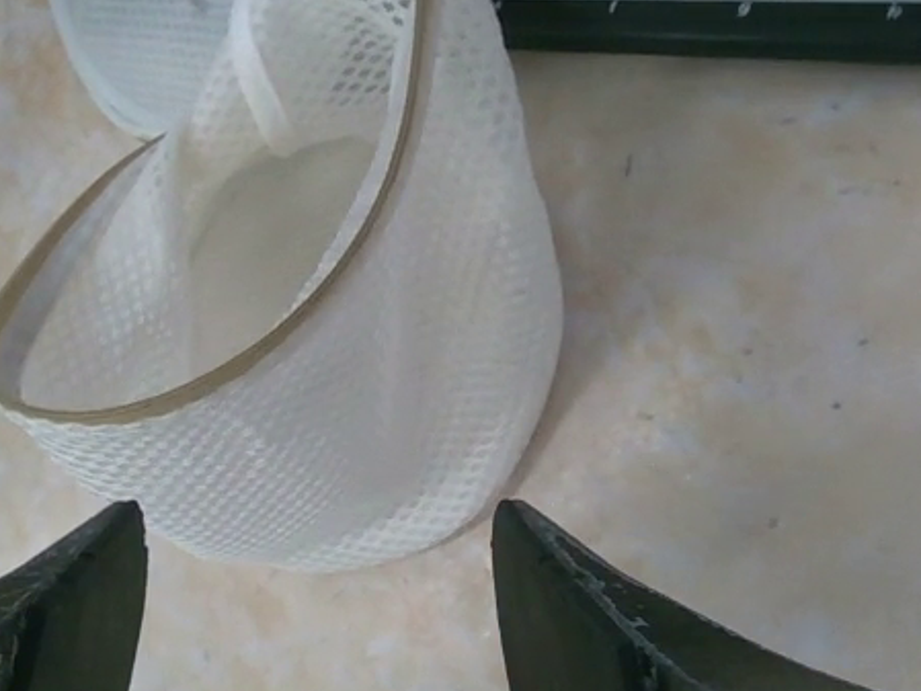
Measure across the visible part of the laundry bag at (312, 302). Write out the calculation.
Physical size: about 14.1 cm
Opposite edges: (154, 528), (499, 36)
Apparent size = sqrt((499 - 154)^2 + (528 - 36)^2) = 601 px
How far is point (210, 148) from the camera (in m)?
0.261
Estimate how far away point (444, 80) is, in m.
0.189
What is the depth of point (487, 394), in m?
0.241
